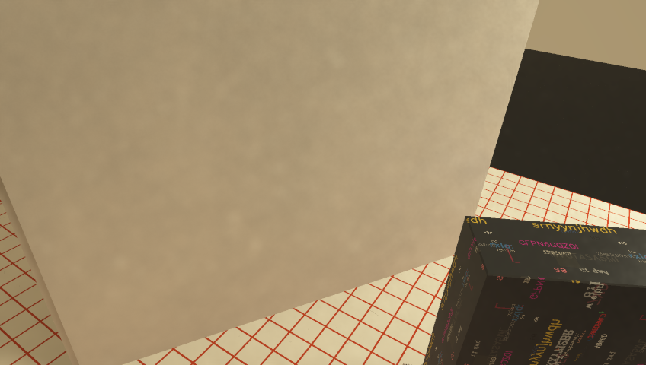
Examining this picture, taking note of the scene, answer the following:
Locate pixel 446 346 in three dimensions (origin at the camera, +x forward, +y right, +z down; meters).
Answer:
(0.289, 0.084, 0.111)

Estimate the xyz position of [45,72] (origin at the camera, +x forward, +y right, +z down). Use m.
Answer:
(0.285, -0.185, -0.073)

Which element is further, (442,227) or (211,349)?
(442,227)

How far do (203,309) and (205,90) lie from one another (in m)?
0.245

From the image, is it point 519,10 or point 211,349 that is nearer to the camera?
point 519,10

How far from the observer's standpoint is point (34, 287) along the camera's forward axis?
1.738 feet

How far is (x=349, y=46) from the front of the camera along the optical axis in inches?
14.71

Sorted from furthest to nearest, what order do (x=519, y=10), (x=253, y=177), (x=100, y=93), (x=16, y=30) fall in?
(x=519, y=10)
(x=253, y=177)
(x=100, y=93)
(x=16, y=30)

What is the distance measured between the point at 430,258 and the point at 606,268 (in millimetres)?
368

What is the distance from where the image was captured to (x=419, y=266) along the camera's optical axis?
0.596 metres

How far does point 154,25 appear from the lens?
29.9cm

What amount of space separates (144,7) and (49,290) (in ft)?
0.830

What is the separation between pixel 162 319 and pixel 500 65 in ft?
1.478

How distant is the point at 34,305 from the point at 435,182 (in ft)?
1.645

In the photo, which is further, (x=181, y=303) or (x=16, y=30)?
(x=181, y=303)

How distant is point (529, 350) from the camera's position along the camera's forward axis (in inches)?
10.09

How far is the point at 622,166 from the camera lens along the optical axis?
2193mm

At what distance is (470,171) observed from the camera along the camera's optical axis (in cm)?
53.7

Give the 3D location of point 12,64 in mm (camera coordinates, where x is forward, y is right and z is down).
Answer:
(275, -200, -76)

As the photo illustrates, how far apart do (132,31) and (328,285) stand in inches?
14.14

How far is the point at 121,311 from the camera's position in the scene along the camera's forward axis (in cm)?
41.2

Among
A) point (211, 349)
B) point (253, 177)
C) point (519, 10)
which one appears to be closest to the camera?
point (253, 177)

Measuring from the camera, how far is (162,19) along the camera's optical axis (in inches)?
11.77
